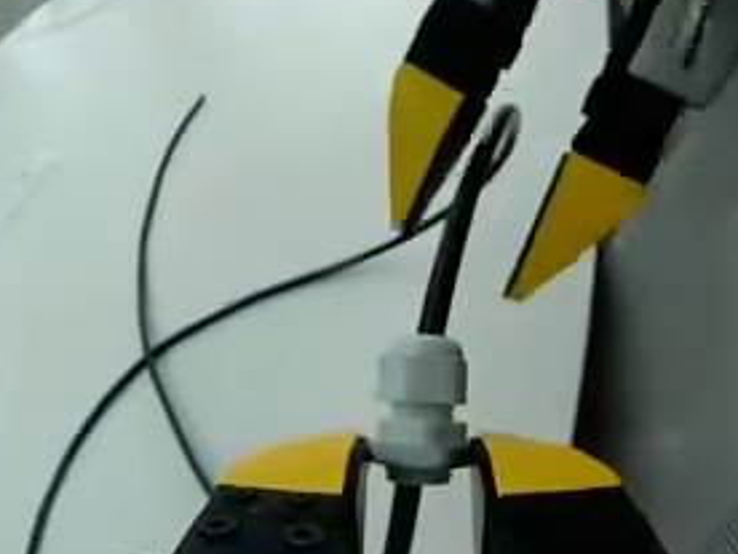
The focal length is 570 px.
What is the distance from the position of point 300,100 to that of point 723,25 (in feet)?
1.524

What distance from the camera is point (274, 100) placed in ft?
1.760

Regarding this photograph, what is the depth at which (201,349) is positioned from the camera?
37.4cm

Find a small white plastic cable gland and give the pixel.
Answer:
(423, 405)

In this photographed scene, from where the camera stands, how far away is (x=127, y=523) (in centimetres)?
30.6

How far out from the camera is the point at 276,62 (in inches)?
22.91

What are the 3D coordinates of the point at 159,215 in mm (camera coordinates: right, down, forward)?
(-184, -48, 469)

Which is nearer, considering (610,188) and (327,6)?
(610,188)

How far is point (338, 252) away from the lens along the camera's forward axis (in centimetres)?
39.9

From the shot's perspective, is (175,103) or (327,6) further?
(327,6)

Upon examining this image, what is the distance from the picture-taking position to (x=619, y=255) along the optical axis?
327mm

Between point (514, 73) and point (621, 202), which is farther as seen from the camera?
point (514, 73)

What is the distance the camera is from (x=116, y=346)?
0.391 m

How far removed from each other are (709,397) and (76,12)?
1.150 m

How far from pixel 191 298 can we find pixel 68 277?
0.462ft

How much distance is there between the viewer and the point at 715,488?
0.200 metres

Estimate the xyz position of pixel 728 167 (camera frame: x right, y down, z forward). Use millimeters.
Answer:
(172, -47, 228)

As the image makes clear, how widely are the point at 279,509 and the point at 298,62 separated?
0.559 metres
